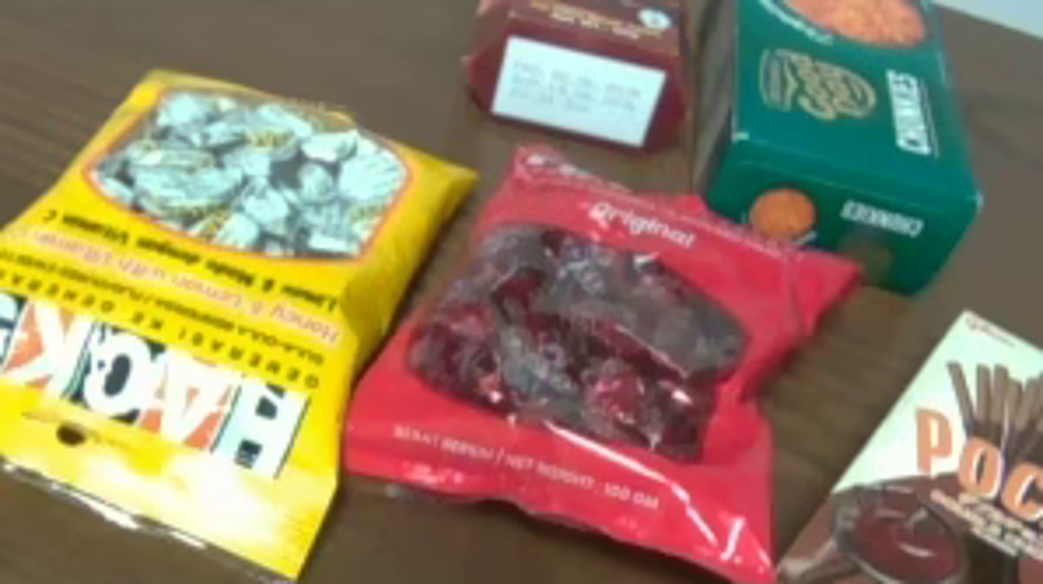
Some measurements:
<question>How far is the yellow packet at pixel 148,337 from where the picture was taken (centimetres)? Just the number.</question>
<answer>27.4</answer>
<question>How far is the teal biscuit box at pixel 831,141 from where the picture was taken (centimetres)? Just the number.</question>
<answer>34.9</answer>
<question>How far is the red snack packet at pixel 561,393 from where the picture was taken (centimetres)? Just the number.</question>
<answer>27.5</answer>
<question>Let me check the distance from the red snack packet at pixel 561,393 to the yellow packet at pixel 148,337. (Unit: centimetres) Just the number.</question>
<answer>10.0</answer>
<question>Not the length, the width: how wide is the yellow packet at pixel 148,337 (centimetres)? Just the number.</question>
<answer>9.8</answer>
